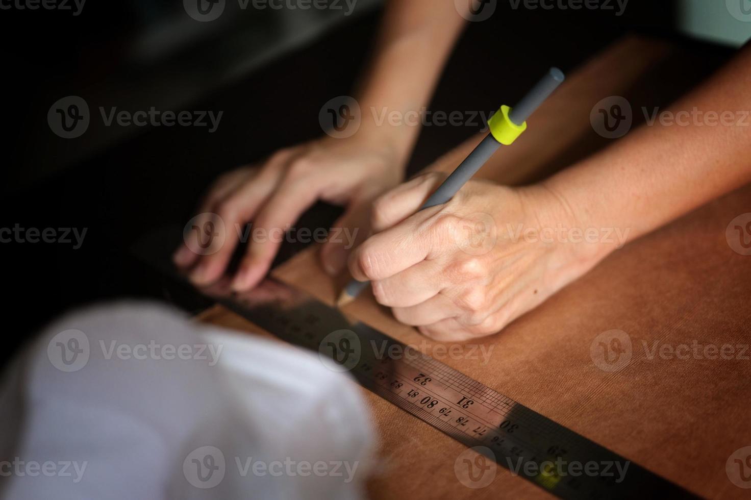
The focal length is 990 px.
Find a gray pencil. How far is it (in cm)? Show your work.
Position in the image: (475, 160)
Edge pixels: (340, 304), (560, 72)
Span in pixels = sqrt((560 - 340)^2 + (304 - 72)^2) = 320 px
True span: about 16.0 cm
Depth = focal length * true span / span in pixels = 990 * 16.0 / 320 = 49.5 cm
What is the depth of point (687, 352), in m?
0.507
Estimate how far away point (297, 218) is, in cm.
62.8
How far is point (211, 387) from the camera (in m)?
0.513
